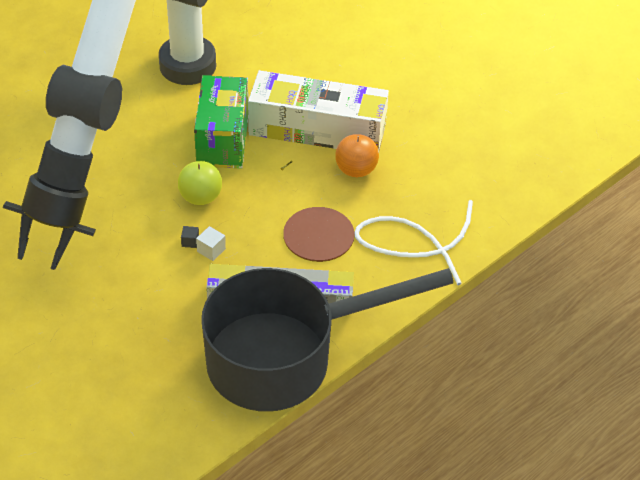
Camera-to-coaster at (318, 234) range (feet)? No need to be exact. Digits only. 7
narrower than 0.43 feet, the box at (222, 121)? Answer yes or no. Yes.
